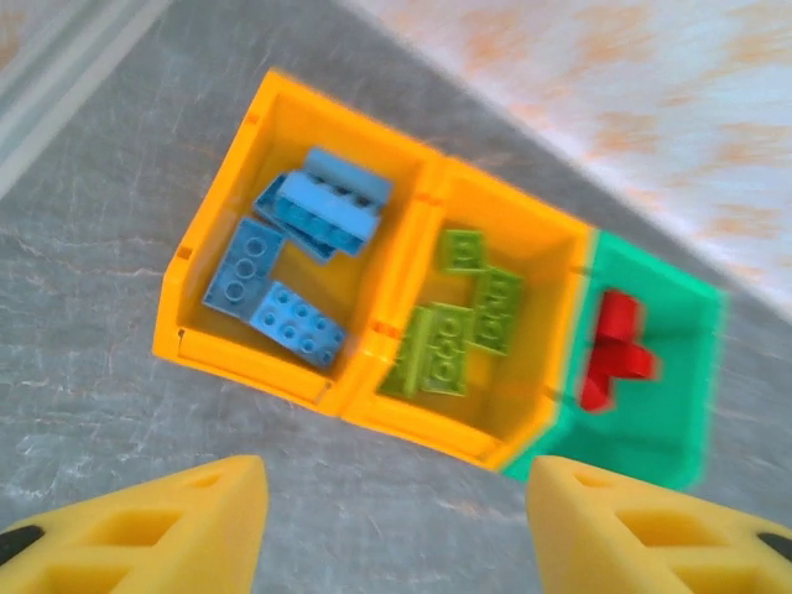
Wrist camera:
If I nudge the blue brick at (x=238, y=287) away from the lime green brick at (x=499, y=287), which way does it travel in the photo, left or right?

Left.

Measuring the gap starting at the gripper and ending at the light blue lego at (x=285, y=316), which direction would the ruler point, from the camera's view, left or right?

Left.

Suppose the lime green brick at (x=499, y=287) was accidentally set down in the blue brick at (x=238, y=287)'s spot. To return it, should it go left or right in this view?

Right.

